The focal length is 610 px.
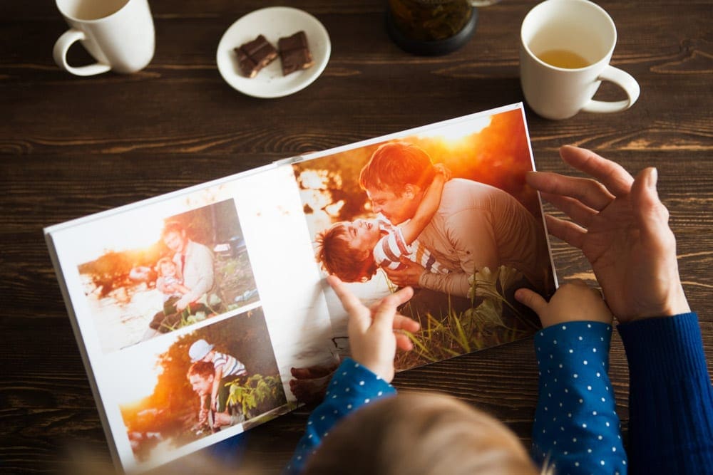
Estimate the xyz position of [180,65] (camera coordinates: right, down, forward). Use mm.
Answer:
(-218, -213, 759)

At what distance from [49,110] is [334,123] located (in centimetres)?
35

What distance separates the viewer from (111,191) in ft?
2.36

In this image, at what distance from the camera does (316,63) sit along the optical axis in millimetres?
738

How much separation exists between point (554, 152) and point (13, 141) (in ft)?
2.11

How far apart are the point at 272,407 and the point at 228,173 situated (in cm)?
27

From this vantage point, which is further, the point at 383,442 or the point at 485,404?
the point at 485,404

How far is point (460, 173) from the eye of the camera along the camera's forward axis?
0.63 metres

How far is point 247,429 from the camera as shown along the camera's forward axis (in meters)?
0.63

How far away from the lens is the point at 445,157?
2.07ft

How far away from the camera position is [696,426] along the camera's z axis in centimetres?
56

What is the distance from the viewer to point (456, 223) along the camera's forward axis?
634 mm

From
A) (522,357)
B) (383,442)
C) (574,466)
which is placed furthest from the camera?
(522,357)

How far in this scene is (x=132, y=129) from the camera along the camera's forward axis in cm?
74

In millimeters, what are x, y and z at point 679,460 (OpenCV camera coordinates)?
(291, 201, 554)

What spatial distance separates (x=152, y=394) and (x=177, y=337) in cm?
6

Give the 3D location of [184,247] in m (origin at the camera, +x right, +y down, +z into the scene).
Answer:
(-0.17, 0.01, 0.60)

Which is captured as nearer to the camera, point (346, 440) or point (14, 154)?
point (346, 440)

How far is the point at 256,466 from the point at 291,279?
20cm

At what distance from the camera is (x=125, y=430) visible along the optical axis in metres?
0.59

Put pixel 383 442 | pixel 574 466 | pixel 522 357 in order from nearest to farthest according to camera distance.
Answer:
1. pixel 383 442
2. pixel 574 466
3. pixel 522 357

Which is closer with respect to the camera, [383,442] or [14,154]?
[383,442]

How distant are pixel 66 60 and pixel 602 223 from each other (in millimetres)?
669
